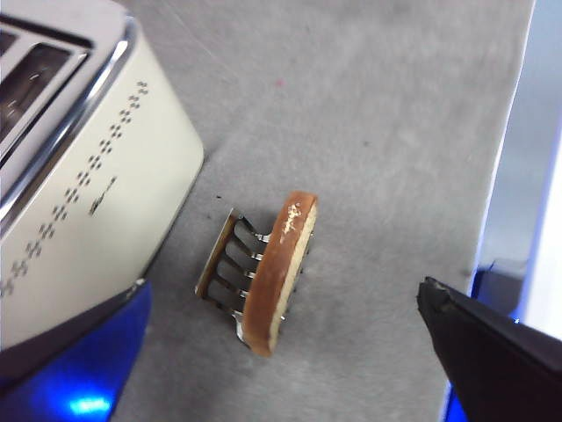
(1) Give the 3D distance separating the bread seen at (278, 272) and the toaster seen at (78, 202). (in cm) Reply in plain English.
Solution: The Euclidean distance from the bread seen at (278, 272) to the toaster seen at (78, 202) measures 14.8 centimetres.
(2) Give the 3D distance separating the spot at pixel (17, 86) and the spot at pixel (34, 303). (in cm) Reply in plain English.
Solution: The Euclidean distance from the spot at pixel (17, 86) to the spot at pixel (34, 303) measures 15.4 centimetres.
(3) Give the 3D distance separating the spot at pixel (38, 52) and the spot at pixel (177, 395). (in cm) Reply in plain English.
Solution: The Euclidean distance from the spot at pixel (38, 52) to the spot at pixel (177, 395) measures 29.4 centimetres.
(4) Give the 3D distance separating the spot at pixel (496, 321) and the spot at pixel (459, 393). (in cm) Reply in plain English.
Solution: The Euclidean distance from the spot at pixel (496, 321) to the spot at pixel (459, 393) measures 2.6 centimetres.
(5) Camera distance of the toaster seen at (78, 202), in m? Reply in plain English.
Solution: The camera is separated from the toaster seen at (78, 202) by 0.276 metres.
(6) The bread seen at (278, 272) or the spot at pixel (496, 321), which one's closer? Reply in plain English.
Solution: Between the spot at pixel (496, 321) and the bread seen at (278, 272), the one that comes first in depth is the spot at pixel (496, 321).
